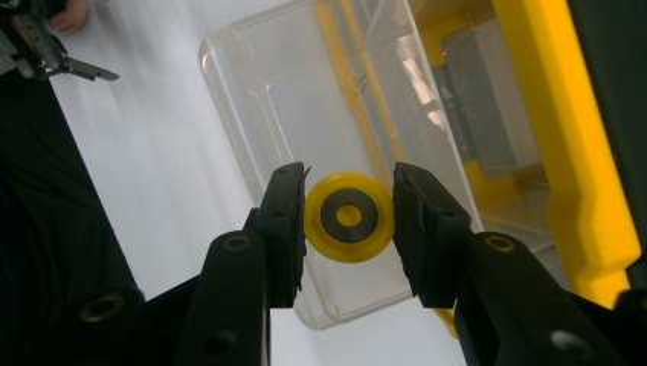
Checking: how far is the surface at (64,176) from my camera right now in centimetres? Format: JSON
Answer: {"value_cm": 44.8}
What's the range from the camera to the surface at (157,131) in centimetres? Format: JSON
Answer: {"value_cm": 39.9}
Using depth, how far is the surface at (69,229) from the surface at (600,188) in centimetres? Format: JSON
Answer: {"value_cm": 55.7}
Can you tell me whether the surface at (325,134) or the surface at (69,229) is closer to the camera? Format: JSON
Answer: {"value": "surface at (325,134)"}
